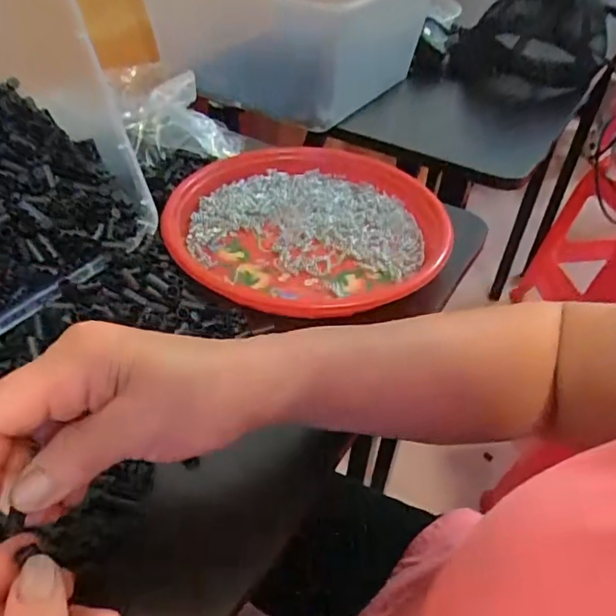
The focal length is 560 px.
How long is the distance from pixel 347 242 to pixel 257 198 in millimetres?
101

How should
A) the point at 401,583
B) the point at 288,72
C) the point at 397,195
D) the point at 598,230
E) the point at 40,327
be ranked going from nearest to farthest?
the point at 40,327 < the point at 401,583 < the point at 397,195 < the point at 288,72 < the point at 598,230

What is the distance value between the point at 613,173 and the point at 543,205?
233 mm

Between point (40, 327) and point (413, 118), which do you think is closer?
point (40, 327)

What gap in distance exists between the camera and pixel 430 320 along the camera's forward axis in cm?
34.3

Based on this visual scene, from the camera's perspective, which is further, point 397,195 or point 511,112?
point 511,112

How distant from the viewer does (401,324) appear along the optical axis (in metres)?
0.332

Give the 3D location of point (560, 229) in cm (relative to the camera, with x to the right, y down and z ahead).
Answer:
(67.6, -21.1, 148.9)

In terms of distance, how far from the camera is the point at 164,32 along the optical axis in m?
0.862

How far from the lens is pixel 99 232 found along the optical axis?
0.407 meters

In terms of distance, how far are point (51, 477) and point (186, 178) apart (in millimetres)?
345

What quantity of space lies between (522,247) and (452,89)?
31.42 inches

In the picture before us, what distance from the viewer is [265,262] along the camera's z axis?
0.462 meters

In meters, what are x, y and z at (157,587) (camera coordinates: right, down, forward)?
(-0.135, 0.251, 0.498)

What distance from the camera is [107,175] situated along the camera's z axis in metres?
0.421

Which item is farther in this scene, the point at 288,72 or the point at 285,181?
the point at 288,72

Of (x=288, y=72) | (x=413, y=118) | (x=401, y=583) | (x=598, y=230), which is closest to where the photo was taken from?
(x=401, y=583)

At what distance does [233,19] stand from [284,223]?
0.338 meters

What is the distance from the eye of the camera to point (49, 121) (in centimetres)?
42.0

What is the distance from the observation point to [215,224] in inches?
19.31

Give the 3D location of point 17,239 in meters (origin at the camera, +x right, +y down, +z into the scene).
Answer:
(-0.198, -0.047, 0.379)

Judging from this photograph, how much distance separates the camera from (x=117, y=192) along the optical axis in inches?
16.74

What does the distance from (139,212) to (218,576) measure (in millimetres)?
337
